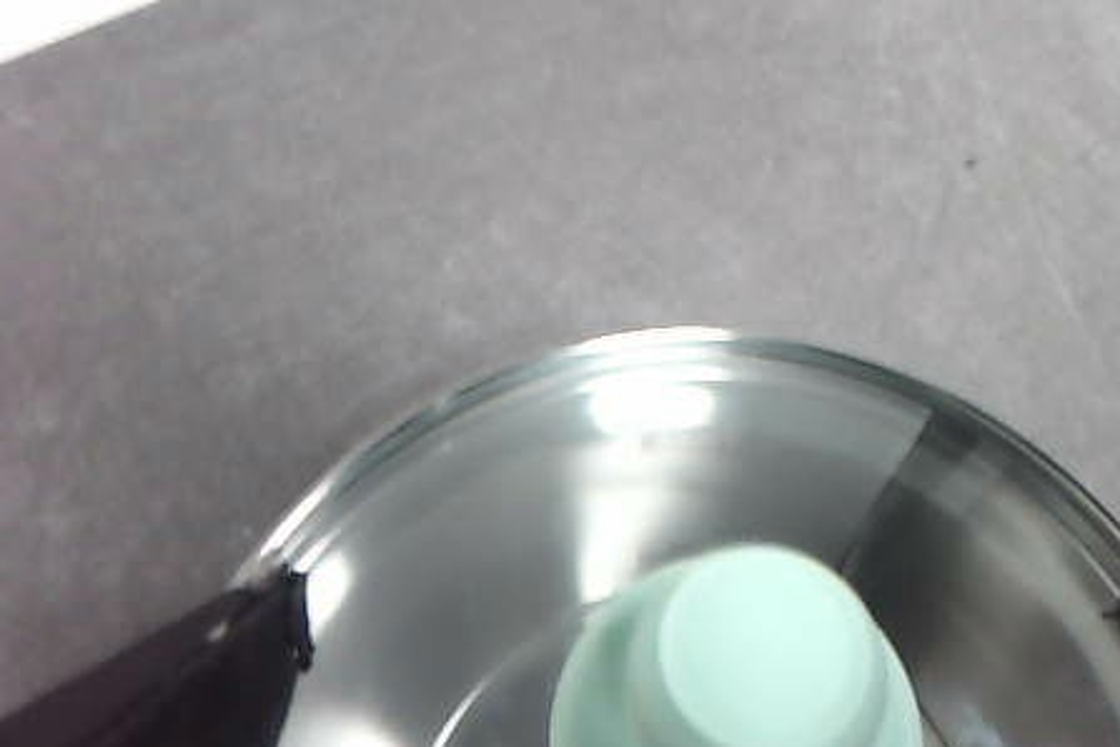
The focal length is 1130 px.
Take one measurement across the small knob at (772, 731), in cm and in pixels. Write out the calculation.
Physical size ~ 4.9 cm
Opposite edges: (549, 731), (923, 731)
Apparent size = 923 - 549 = 374 px
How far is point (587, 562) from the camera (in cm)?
20.7
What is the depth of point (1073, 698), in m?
0.178
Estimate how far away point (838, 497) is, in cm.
20.6
